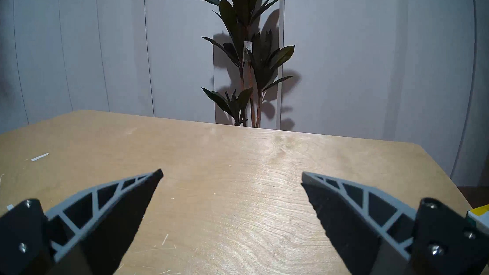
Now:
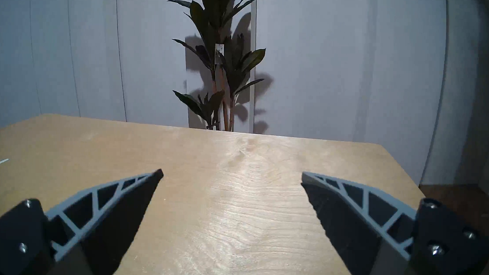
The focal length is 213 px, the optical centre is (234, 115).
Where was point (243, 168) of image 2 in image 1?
[286, 165]
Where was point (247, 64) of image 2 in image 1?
[275, 62]
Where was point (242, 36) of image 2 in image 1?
[270, 33]
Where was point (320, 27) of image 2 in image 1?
[350, 23]
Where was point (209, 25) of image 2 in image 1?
[238, 22]
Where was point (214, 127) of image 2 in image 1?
[241, 124]
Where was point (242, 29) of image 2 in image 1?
[270, 26]
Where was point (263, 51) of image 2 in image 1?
[292, 48]
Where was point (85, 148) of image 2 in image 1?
[128, 143]
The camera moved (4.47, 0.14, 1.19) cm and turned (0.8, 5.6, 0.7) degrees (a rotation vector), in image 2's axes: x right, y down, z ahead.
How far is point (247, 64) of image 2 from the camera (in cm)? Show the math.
Same point in image 1: (275, 62)
Lens distortion: small
With the camera's turn undone = (275, 62) rotated by (-0.8, -5.6, -0.7) degrees = (253, 65)
Shift in x = 253 − 247 = 6 px, too small to triangulate
Estimated depth ≈ 141.1 cm
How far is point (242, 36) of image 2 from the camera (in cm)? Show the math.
Same point in image 1: (270, 33)
Lens distortion: small
With the camera's turn undone = (270, 33) rotated by (-0.8, -5.6, -0.7) degrees = (248, 37)
Shift in x = 248 − 242 = 6 px, too small to triangulate
Estimated depth ≈ 137.9 cm
